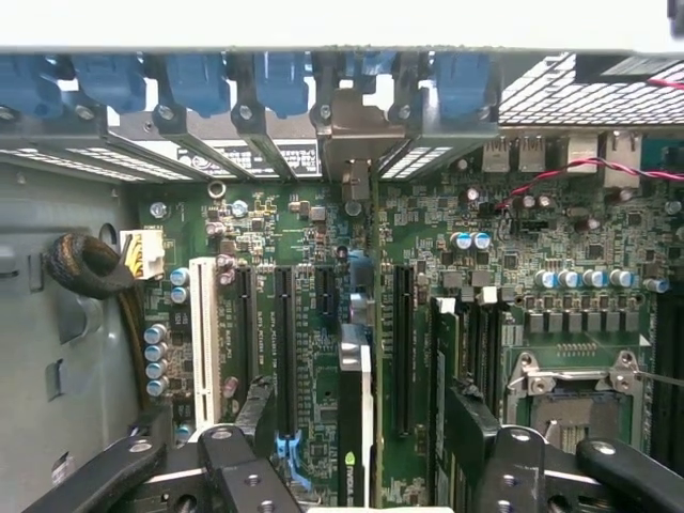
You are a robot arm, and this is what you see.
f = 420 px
Q1. The motherboard @ x=513, y=257 closer than the gpu @ x=354, y=410?
[A] No
[B] Yes
A1. [A]

Q2. Work out how far the spot at x=579, y=24 is from the camera's viewpoint.
[A] 38 millimetres
[B] 21 millimetres
[C] 68 millimetres
[D] 121 millimetres
A2. [C]

Q3. Quick one: how much further out is the spot at x=52, y=118 than the spot at x=141, y=17?
[A] 8 millimetres
[B] 23 millimetres
[C] 14 millimetres
[D] 39 millimetres
A3. [D]

Q4. What distance is the spot at x=488, y=353 from the camera at?
[A] 136 millimetres
[B] 223 millimetres
A4. [B]

Q5. what depth is the spot at x=524, y=61 at
[A] 104 millimetres
[B] 71 millimetres
A5. [A]

Q6. I want to know how far the gpu @ x=354, y=410 is from the motherboard @ x=513, y=257.
[A] 126 millimetres
[B] 237 millimetres
A6. [A]

Q7. Could you estimate how far the spot at x=140, y=326 is from the camera?
[A] 103 millimetres
[B] 217 millimetres
[C] 315 millimetres
[D] 149 millimetres
A7. [B]

Q8. How far is the spot at x=141, y=17 to the spot at x=186, y=63?
[A] 48 millimetres
[B] 7 millimetres
[C] 13 millimetres
[D] 25 millimetres
A8. [D]

